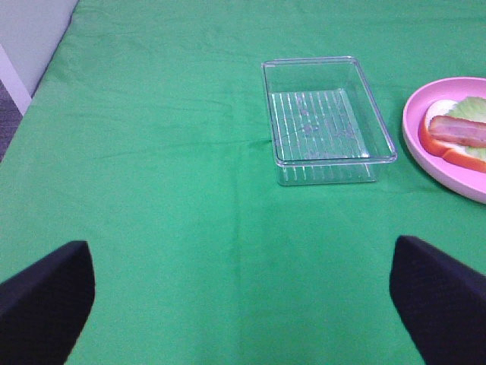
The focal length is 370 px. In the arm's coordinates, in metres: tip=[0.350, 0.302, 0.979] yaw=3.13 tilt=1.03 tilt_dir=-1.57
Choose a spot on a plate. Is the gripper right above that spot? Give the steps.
Plate: at (466, 182)
Going straight down, the gripper lands: below the picture
Error right in the picture ≈ 0.263 m
Error up in the picture ≈ 0.207 m
Picture right, in the arm's axes = (cos(yaw), sin(yaw)) = (cos(3.13), sin(3.13)) = (-1.000, 0.012)
Picture up, in the arm's axes = (-sin(yaw), cos(yaw)) = (-0.012, -1.000)
Move = error right × picture right + error up × picture up = 0.263 × (-1.000, 0.012) + 0.207 × (-0.012, -1.000) = (-0.265, -0.204) m
Goal = tip + move = (0.350, 0.302) + (-0.265, -0.204) = (0.085, 0.098) m
Length of the move = √((-0.265)² + (-0.204)²) = 0.334 m
Lined up (within 0.02 m)? 0.334 ≥ 0.02, so no
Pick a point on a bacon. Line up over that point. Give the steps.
Bacon: at (446, 128)
Going straight down, the gripper lands: below the picture
Error right in the picture ≈ 0.243 m
Error up in the picture ≈ 0.261 m
Picture right, in the arm's axes = (cos(yaw), sin(yaw)) = (cos(3.13), sin(3.13)) = (-1.000, 0.012)
Picture up, in the arm's axes = (-sin(yaw), cos(yaw)) = (-0.012, -1.000)
Move = error right × picture right + error up × picture up = 0.243 × (-1.000, 0.012) + 0.261 × (-0.012, -1.000) = (-0.246, -0.258) m
Goal = tip + move = (0.350, 0.302) + (-0.246, -0.258) = (0.104, 0.044) m
Length of the move = √((-0.246)² + (-0.258)²) = 0.356 m
Lined up already (within 0.02 m)? 0.356 ≥ 0.02, so no
